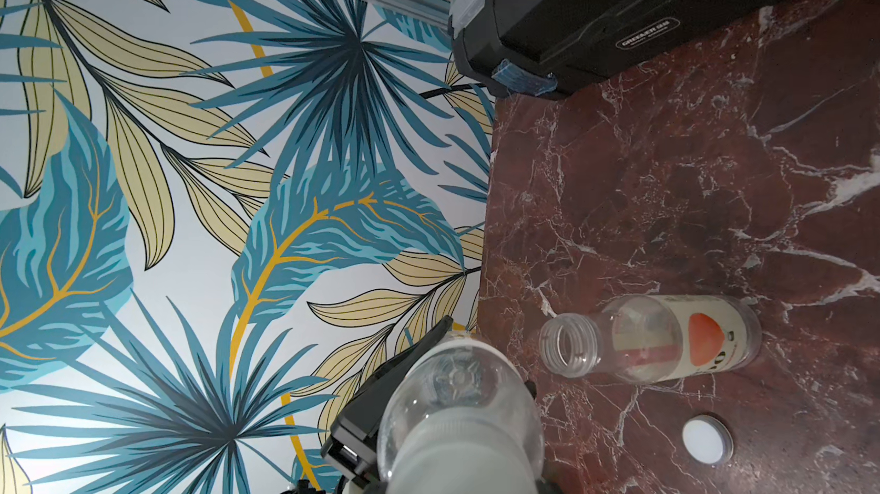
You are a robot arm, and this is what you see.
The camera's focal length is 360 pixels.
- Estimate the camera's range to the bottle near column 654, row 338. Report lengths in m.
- 0.251 meters.
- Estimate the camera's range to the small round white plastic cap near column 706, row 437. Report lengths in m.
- 0.333 meters.
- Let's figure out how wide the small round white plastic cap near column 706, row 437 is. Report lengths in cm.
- 4.0 centimeters.
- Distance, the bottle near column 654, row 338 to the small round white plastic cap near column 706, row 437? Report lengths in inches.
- 6.2 inches.
